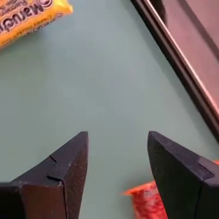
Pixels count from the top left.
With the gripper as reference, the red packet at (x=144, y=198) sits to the right.
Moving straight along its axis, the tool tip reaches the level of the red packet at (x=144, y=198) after 4 in.
